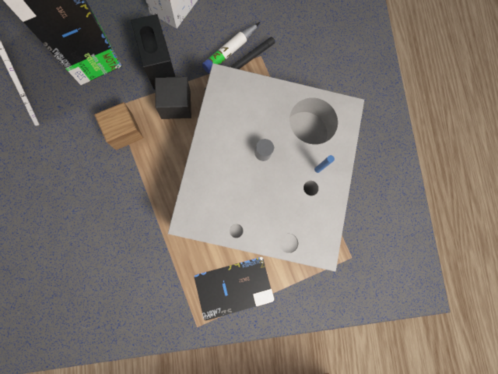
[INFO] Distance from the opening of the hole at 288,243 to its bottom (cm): 0.3
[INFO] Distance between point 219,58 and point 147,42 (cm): 9.0
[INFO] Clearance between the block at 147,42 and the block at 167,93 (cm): 0.5
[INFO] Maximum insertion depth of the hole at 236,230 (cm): 0.9
